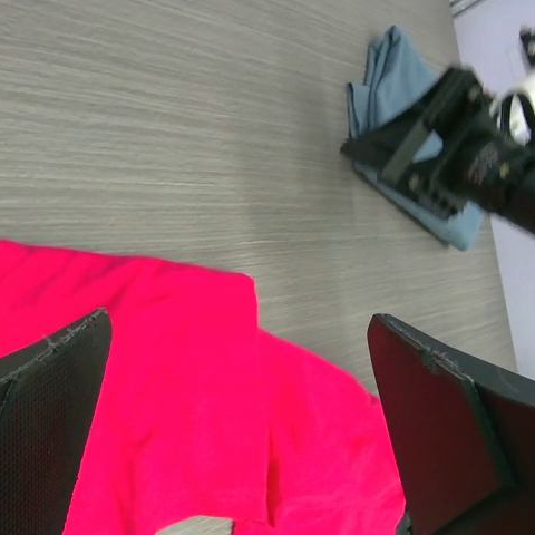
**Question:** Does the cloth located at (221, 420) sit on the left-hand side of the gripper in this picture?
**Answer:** yes

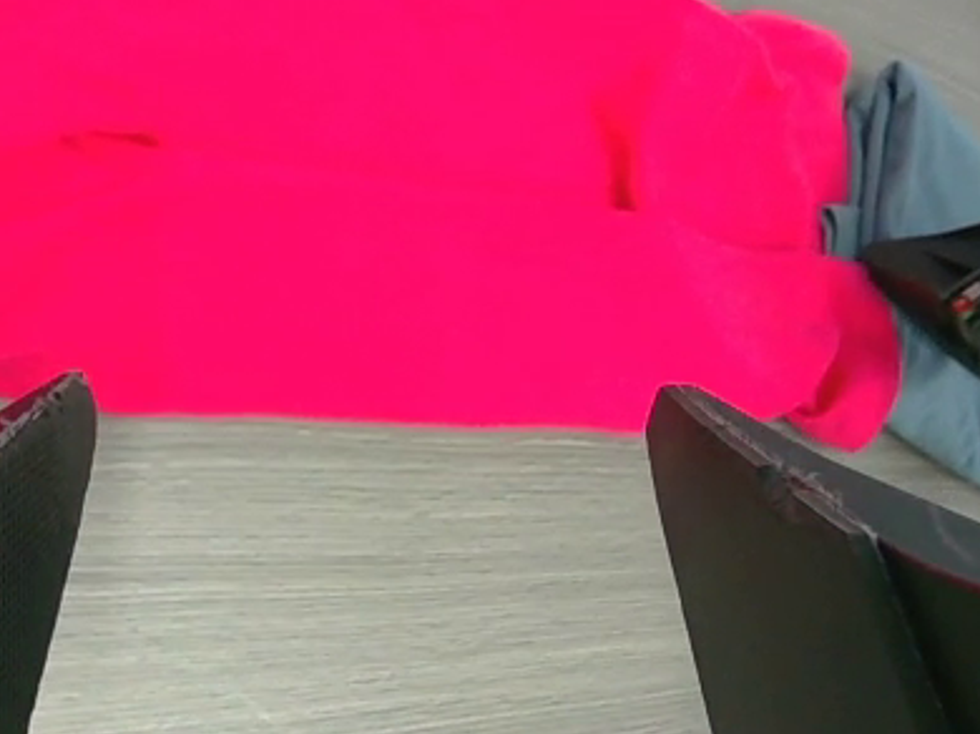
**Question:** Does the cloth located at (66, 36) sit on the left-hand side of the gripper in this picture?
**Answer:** yes

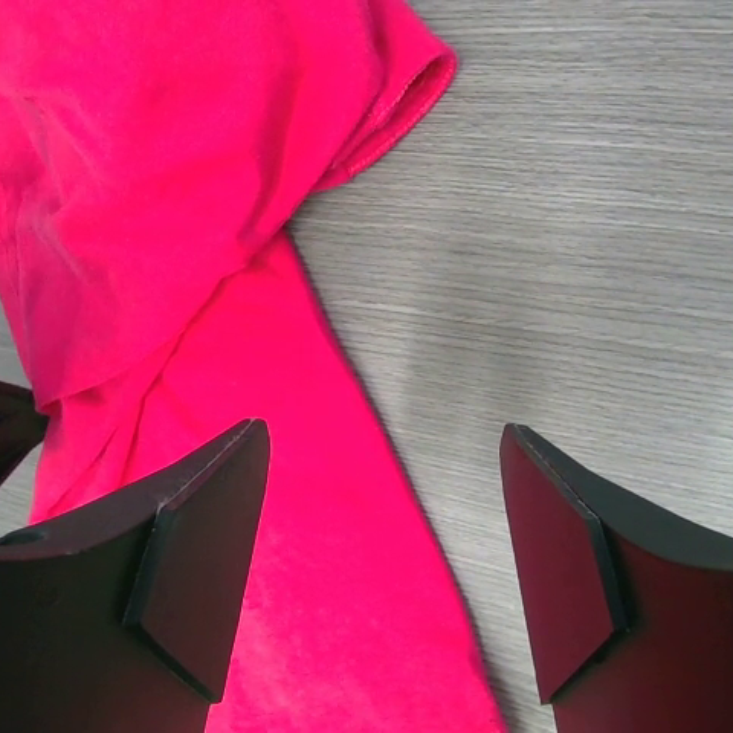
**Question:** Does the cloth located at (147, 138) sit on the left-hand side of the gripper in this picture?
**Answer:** yes

